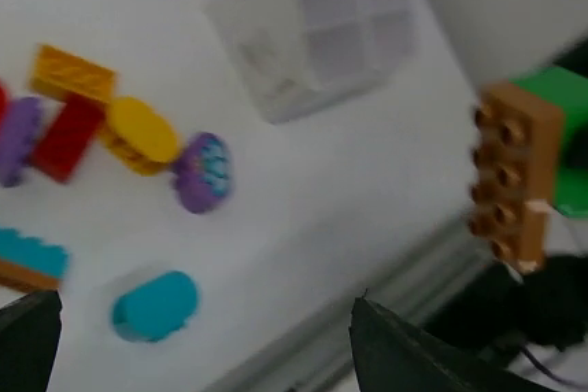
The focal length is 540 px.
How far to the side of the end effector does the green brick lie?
119mm right.
